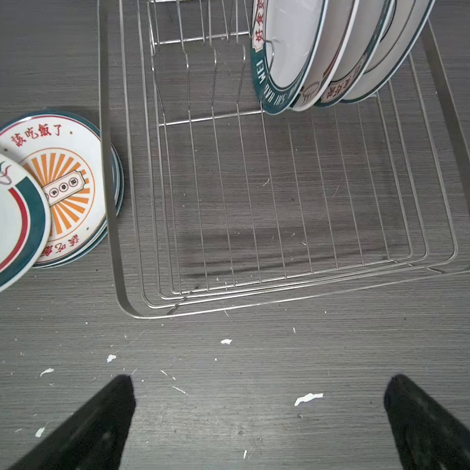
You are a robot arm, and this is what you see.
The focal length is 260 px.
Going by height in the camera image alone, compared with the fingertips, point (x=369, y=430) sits lower.
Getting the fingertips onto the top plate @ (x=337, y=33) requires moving 63 mm right, 130 mm up and 192 mm forward.
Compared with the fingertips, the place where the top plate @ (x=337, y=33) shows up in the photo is higher.
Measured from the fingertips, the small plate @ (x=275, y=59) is 294 mm away.
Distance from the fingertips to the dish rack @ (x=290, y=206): 260 mm.
